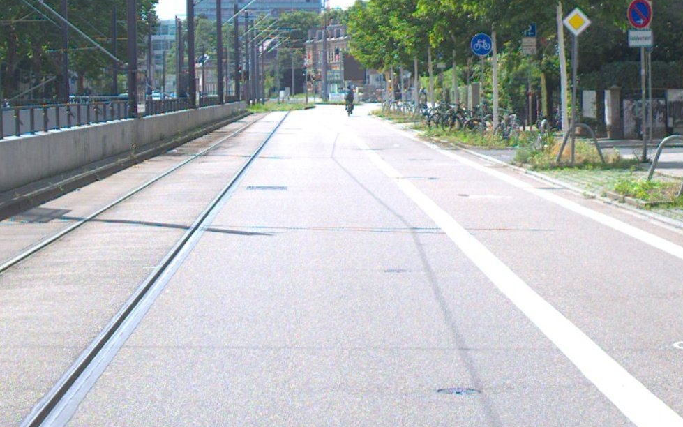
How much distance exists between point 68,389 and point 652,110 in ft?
177

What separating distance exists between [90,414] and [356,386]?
5.97 ft

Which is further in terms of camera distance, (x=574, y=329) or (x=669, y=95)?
(x=669, y=95)

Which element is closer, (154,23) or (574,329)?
(574,329)

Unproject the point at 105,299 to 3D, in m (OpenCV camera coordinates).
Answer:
(-1.74, 0.63, 17.69)

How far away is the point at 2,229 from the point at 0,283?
7174mm

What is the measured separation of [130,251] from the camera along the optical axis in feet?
74.4

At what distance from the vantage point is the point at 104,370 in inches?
533

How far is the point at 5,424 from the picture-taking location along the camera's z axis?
36.3ft

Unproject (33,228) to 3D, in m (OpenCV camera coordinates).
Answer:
(-3.42, 0.17, 26.61)

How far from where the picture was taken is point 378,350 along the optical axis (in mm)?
14394

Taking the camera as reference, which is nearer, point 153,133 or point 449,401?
point 449,401

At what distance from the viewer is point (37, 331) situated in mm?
15238

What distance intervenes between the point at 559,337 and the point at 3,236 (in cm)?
1122

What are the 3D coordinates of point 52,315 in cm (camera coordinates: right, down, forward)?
(-197, 69, 1637)

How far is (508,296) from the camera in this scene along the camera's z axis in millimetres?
18231

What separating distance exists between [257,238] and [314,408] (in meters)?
13.1

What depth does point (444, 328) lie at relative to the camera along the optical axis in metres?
15.7

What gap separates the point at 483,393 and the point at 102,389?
6.57ft

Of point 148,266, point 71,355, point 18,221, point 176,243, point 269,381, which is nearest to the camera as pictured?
point 269,381

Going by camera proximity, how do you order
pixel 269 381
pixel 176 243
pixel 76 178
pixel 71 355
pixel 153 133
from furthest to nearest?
1. pixel 153 133
2. pixel 76 178
3. pixel 176 243
4. pixel 71 355
5. pixel 269 381

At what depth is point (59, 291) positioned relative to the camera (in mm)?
18288

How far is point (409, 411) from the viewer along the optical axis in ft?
37.9
